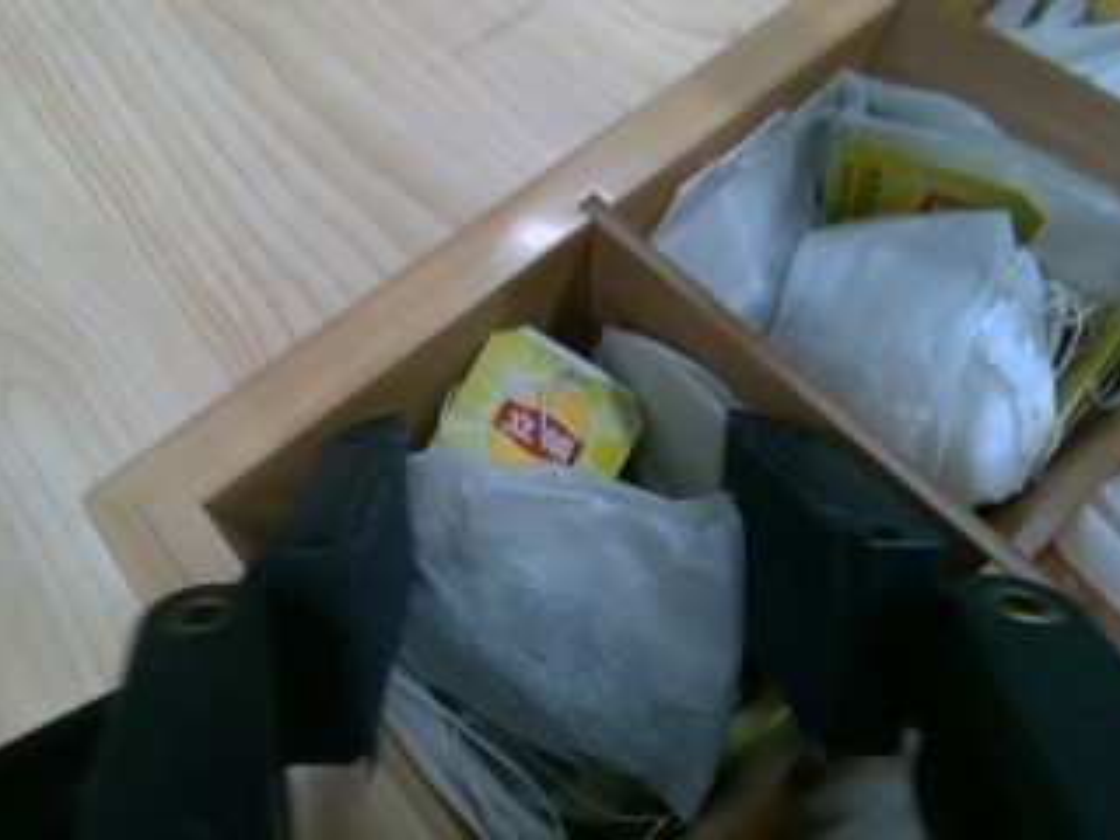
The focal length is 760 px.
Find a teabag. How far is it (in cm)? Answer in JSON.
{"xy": [572, 628], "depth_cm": 9.4}
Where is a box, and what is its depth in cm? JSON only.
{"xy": [551, 267], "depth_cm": 11.0}
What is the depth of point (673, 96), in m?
0.117
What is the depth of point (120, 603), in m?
0.166
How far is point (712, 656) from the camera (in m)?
0.088
